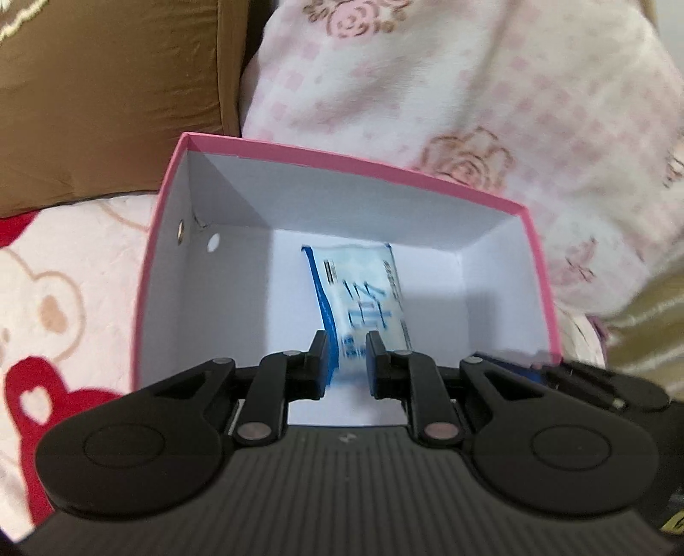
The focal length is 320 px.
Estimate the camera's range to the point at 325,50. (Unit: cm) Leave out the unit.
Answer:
18.7
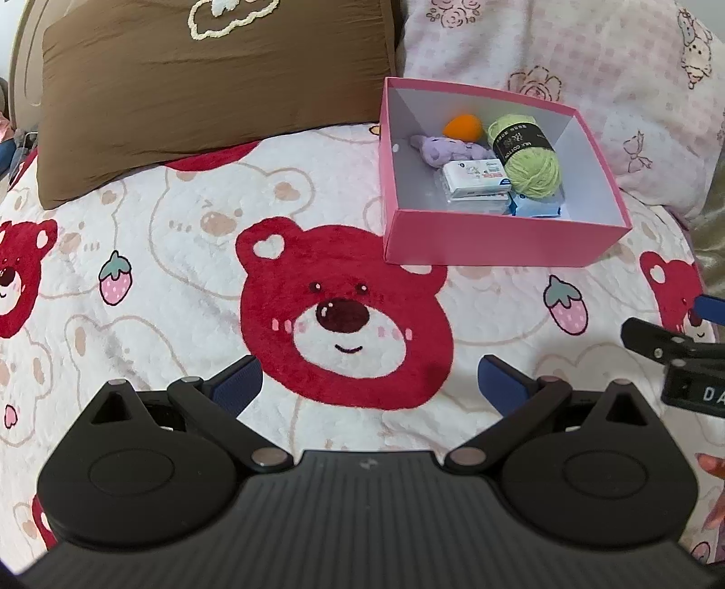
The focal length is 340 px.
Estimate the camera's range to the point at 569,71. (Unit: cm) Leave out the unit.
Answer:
35.0
